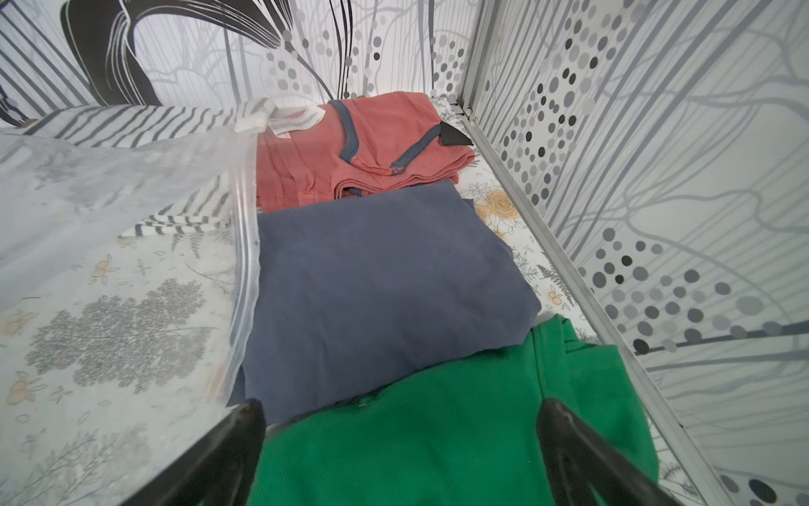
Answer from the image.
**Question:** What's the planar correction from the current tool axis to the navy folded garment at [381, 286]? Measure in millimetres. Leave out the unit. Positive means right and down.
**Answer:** [-18, 41]

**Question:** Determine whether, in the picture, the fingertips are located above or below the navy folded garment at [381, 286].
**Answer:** below

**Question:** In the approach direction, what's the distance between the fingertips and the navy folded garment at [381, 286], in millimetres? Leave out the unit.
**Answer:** 137

